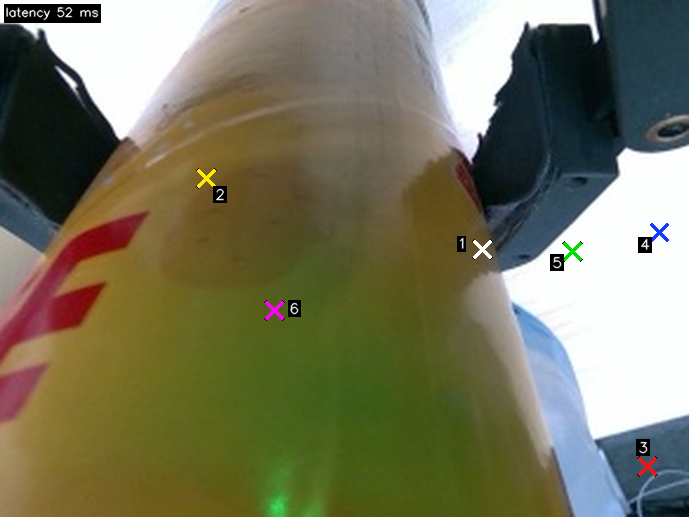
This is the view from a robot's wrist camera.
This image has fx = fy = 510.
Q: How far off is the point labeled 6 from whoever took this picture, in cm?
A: Roughly 4.7 centimeters.
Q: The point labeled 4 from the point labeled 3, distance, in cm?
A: Roughly 176.8 centimeters.
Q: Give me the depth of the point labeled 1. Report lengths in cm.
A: Roughly 6.7 centimeters.
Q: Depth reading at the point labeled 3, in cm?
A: Roughly 172.5 centimeters.
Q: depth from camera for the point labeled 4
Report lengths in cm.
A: Roughly 33.6 centimeters.
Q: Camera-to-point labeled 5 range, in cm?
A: Roughly 35.1 centimeters.
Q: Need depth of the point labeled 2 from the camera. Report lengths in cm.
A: Roughly 6.1 centimeters.
